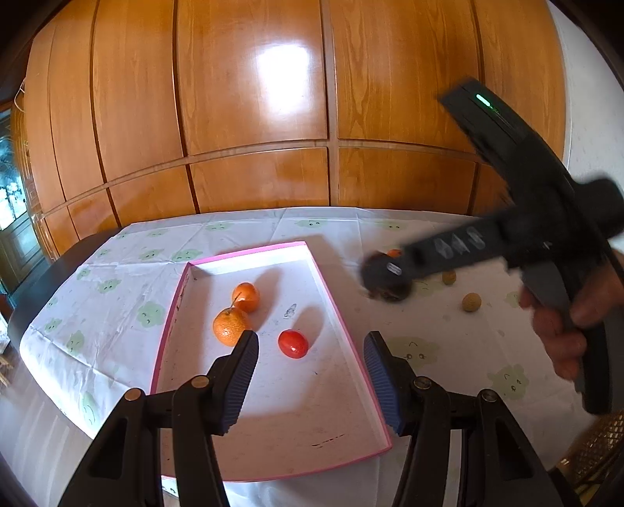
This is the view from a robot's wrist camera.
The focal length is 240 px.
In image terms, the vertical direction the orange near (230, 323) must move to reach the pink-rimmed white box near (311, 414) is down.
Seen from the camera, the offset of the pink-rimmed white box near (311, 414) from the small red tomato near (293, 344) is 1.6 centimeters to the right, 5.3 centimeters down and 3.9 centimeters back.
